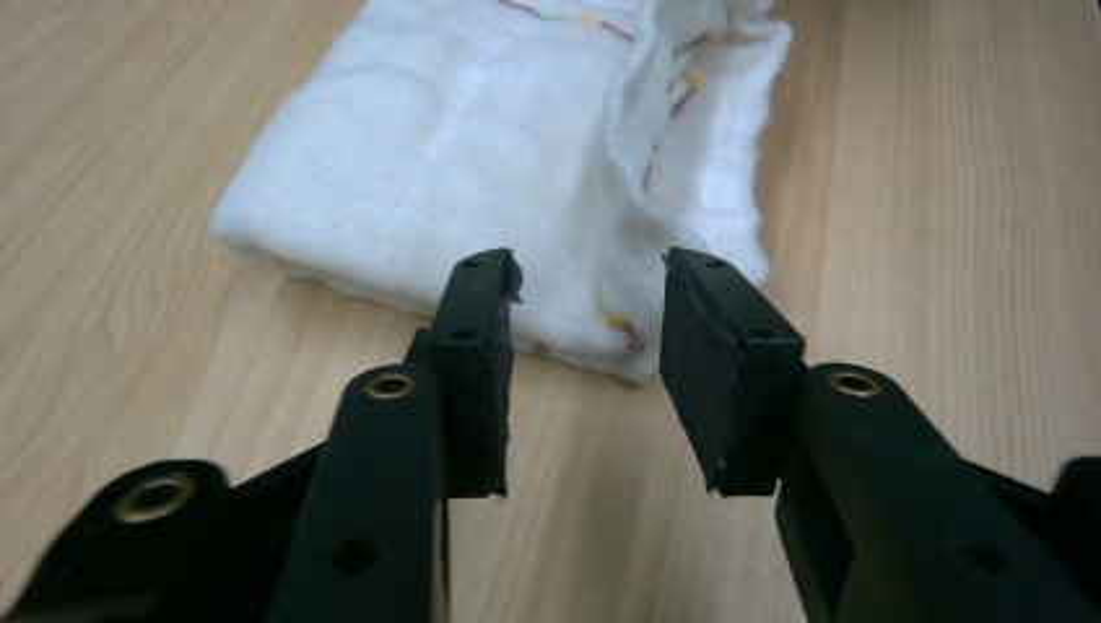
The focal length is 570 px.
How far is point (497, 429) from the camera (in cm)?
8.2
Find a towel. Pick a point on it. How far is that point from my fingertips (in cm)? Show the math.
Where the fingertips would meet: pixel (601, 321), depth ≈ 11.2 cm
Towel: pixel (520, 144), depth ≈ 15.2 cm
Forward = object depth - fingertip depth = 15.2 - 11.2 = 4.0 cm
Right of the fingertips ≈ -1.8 cm
Down from the fingertips ≈ -4.7 cm
Total distance = √(forward² + right² + down²) = √(4.0² + (-1.8)² + (-4.7)²) = 6.4 cm
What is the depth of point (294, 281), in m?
0.17
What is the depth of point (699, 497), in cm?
13.1
